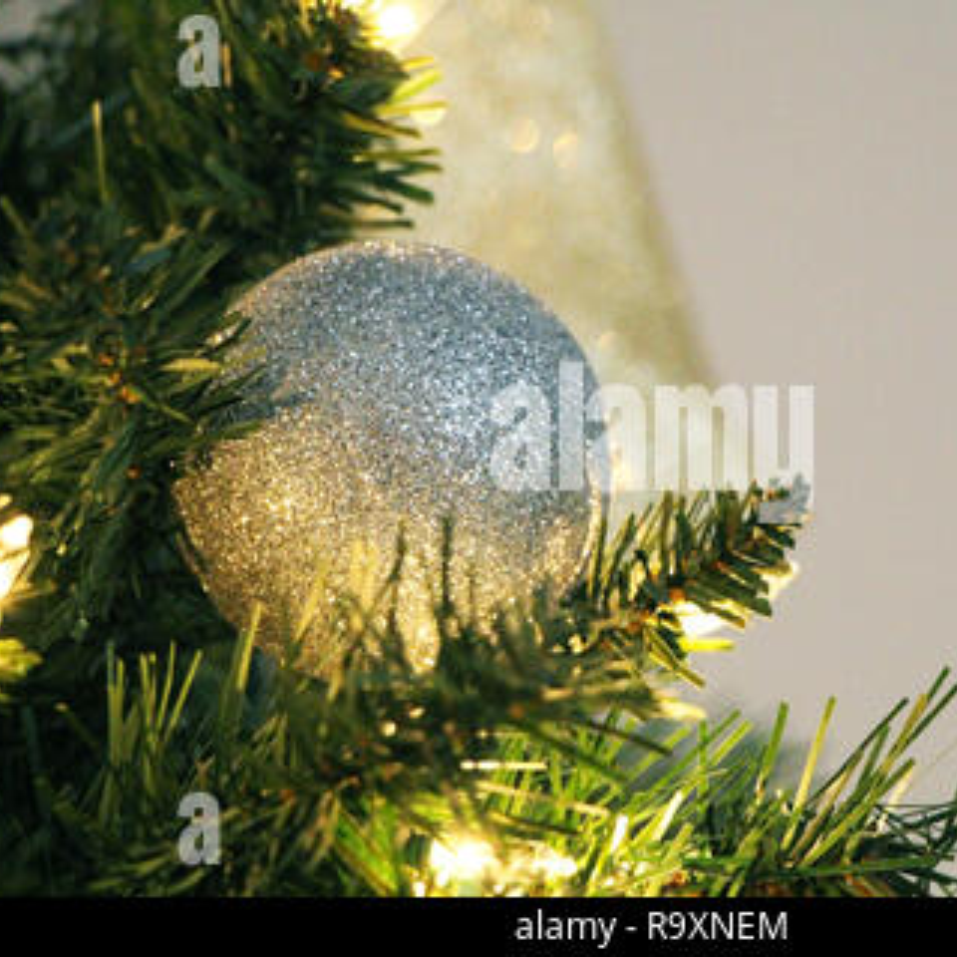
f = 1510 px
Input: Set the gripper width for the silver glitter ornament at column 396, row 444: how wide is it?
Output: 7.0 cm.
